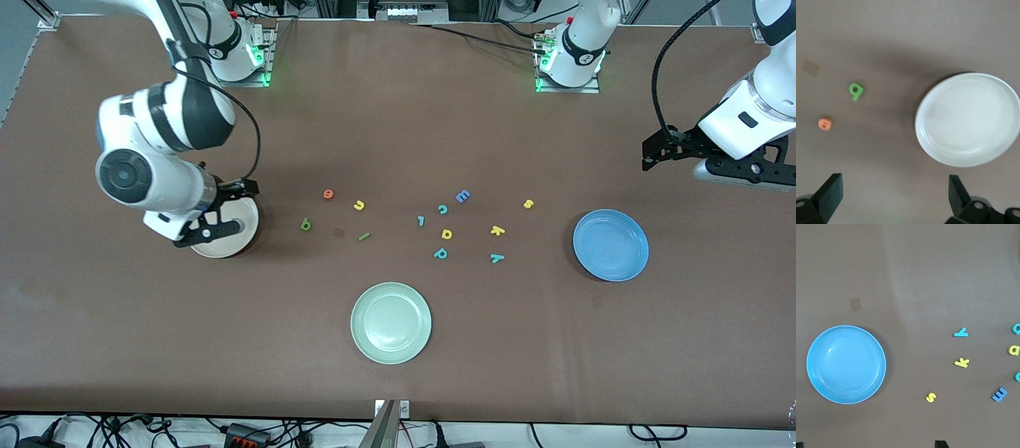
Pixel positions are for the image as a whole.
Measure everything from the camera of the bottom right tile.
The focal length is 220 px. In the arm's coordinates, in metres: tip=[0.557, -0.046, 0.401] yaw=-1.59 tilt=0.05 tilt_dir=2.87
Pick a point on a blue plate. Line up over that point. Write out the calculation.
Blue plate: pixel (846, 364)
Where the gripper would land: (882, 366)
Offset right in the picture: about -0.092 m
Offset up in the picture: about 0.002 m
Picture right, in the arm's axes = (cos(yaw), sin(yaw)) = (cos(-1.59), sin(-1.59)) = (-0.019, -1.000)
Picture up, in the arm's axes = (-sin(yaw), cos(yaw)) = (1.000, -0.019)
Move = offset right * picture right + offset up * picture up = -0.092 * (-0.019, -1.000) + 0.002 * (1.000, -0.019) = (0.004, 0.092) m
New position = tip + move = (0.557, -0.046) + (0.004, 0.092) = (0.561, 0.046) m
Distance to move = sqrt(0.004^2 + 0.092^2) = 0.092 m
Lined up to begin with (within 0.02 m)? 0.092 >= 0.02, so no
